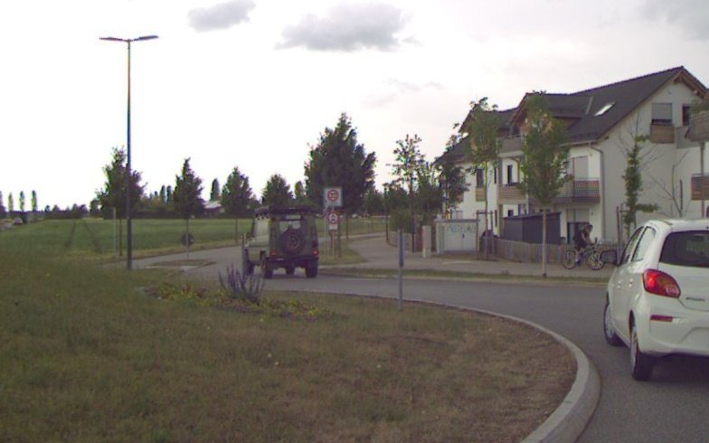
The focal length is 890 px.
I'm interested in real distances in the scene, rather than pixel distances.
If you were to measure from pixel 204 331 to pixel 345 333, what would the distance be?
5.32ft

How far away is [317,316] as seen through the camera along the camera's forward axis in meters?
9.45

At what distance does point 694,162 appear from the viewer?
49.0 m

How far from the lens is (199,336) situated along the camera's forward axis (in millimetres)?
7465

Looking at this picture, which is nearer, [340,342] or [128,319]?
[128,319]

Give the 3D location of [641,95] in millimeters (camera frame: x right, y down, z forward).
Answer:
(16240, -6862, 50228)

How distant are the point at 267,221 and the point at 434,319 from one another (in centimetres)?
1709

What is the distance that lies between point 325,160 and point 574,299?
93.0 ft

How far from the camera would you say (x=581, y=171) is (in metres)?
49.2

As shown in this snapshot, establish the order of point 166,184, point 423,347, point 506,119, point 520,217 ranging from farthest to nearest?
point 166,184 → point 506,119 → point 520,217 → point 423,347

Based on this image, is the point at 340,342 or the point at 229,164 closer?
the point at 340,342

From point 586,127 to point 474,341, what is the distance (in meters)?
41.6

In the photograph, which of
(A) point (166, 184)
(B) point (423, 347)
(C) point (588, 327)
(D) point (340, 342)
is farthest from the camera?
(A) point (166, 184)

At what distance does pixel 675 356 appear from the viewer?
8.99m

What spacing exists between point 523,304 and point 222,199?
6314 cm

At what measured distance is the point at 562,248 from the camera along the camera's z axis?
101 ft

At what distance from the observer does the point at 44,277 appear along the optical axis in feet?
29.8

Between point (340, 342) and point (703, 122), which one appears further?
point (703, 122)

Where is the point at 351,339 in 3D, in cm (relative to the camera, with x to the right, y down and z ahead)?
(-3, 103, 816)

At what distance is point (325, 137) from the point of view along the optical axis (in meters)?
43.5

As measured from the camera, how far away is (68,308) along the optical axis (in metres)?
7.59

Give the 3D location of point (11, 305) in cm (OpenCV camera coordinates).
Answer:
(-283, 66, 737)

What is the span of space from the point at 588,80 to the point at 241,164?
30.8 m
